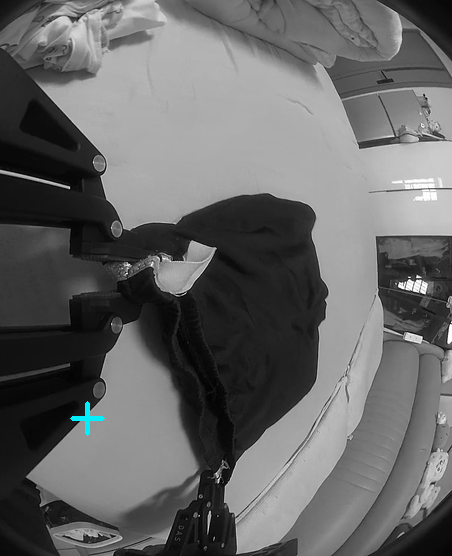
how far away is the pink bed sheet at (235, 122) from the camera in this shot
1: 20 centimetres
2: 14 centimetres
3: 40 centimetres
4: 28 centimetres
1
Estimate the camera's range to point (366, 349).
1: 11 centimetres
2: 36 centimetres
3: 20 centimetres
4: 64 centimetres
4
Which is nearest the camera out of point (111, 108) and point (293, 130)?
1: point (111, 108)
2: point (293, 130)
1
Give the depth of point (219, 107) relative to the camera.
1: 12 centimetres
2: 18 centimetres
2
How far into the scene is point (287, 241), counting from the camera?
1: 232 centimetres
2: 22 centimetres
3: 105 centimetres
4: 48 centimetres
2
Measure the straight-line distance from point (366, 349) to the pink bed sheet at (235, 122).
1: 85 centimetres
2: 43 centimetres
1
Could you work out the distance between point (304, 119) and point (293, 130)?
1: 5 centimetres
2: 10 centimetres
2
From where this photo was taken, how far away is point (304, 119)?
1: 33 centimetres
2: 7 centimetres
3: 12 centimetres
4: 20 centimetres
1
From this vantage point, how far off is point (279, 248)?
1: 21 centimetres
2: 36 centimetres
1
